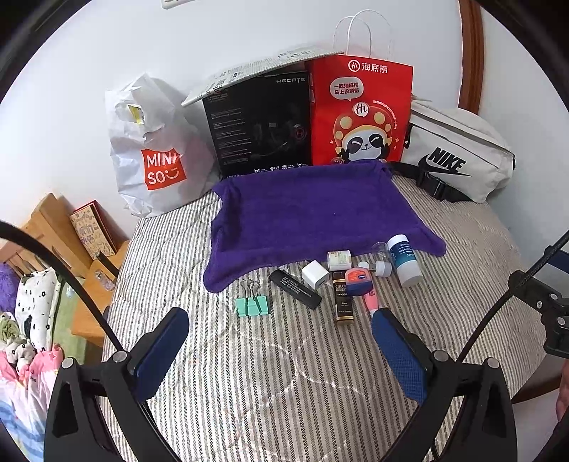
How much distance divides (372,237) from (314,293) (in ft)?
0.392

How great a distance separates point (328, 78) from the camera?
1.029 feet

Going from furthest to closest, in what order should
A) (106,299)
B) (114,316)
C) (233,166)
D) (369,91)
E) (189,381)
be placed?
1. (106,299)
2. (233,166)
3. (369,91)
4. (114,316)
5. (189,381)

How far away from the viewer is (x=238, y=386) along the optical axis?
0.221 meters

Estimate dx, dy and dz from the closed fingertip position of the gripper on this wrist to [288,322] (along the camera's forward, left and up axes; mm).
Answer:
(142, -11, -64)

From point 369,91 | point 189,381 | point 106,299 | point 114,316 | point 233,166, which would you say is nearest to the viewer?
point 189,381

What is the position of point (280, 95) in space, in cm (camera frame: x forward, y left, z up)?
(34.8, 0.0, 29.3)

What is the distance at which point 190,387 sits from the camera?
22.0 centimetres

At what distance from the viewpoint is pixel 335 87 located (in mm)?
329

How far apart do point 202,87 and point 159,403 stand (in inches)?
20.37

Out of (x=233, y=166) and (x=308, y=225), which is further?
(x=233, y=166)

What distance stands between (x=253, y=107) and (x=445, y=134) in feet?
1.421

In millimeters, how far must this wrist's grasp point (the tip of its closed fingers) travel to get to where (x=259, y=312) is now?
161

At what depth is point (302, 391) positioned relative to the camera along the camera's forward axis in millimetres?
212

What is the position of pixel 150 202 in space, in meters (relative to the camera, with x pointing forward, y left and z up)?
(0.405, 0.280, 0.096)

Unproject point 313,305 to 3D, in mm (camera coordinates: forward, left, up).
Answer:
(277, -42, -77)

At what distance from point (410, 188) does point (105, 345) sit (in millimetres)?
694

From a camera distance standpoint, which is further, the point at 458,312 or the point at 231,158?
the point at 231,158

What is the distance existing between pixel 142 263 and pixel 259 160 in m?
0.329

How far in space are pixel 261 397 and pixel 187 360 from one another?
0.111 metres

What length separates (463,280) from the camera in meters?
0.269

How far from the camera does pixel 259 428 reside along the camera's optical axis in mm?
185

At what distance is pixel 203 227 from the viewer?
0.405 m

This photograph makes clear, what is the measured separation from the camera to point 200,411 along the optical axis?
19.9 cm

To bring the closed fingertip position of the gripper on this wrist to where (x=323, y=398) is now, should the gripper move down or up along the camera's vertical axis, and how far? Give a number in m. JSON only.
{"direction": "down", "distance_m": 0.140}

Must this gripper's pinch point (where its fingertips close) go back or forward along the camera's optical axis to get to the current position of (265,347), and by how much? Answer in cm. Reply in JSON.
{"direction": "forward", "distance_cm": 12.4}

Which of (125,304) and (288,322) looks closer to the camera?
(288,322)
